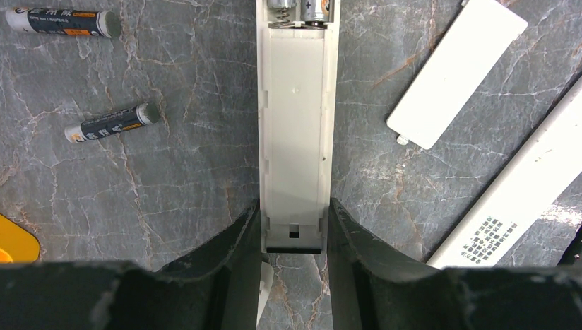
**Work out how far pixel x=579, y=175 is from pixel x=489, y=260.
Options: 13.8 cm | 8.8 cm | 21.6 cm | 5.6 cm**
5.6 cm

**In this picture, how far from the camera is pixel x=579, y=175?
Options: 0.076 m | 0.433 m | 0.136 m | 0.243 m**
0.136 m

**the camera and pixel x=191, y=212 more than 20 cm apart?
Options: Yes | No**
No

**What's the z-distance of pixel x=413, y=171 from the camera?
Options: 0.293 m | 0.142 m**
0.142 m

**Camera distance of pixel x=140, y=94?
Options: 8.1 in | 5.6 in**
5.6 in

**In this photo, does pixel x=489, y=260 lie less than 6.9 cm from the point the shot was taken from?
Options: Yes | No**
No

